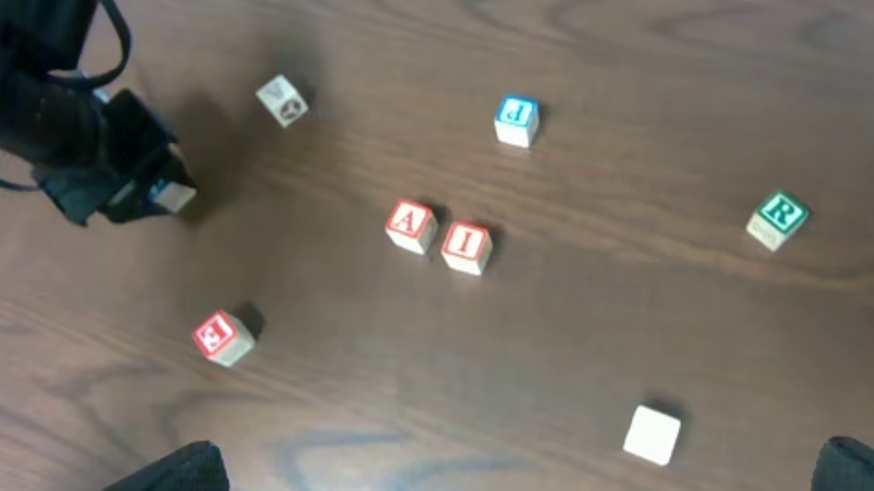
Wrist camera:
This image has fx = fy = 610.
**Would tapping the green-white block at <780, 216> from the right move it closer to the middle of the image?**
Yes

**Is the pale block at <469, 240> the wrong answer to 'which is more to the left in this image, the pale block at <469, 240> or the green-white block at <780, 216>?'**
No

